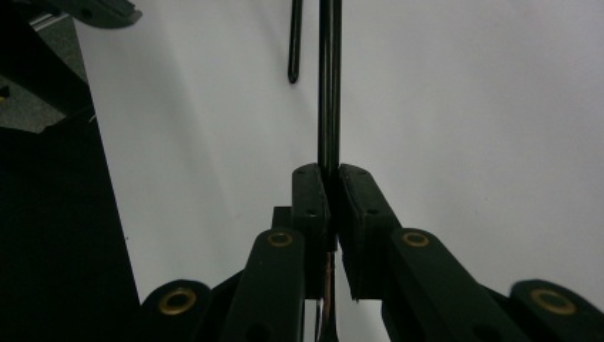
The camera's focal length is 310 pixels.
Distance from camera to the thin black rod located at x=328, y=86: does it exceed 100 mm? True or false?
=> false
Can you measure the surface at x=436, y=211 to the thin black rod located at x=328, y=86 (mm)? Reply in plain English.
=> approx 119 mm
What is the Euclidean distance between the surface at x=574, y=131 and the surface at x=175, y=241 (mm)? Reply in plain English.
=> I'd say 236 mm.
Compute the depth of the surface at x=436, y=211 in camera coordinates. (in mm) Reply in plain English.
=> It's about 170 mm away.
